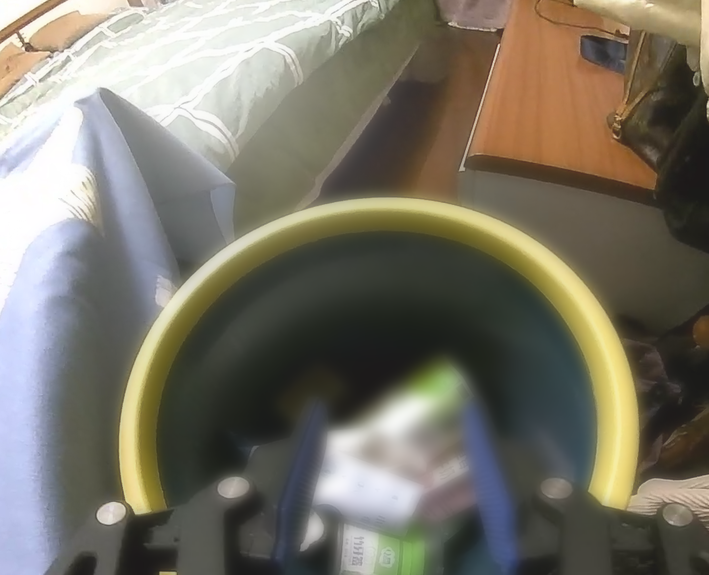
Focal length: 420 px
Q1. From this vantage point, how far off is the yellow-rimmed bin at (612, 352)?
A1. 0.152 meters

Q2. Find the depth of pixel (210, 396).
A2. 0.223 meters

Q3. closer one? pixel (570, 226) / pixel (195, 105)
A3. pixel (570, 226)

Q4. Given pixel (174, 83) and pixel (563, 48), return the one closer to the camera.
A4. pixel (563, 48)

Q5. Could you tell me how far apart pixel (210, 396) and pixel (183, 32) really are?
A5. 1.496 meters

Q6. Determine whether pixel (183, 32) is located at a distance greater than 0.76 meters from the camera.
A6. yes

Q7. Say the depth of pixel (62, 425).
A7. 0.135 meters

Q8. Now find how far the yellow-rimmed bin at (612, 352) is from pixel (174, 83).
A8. 0.949 meters

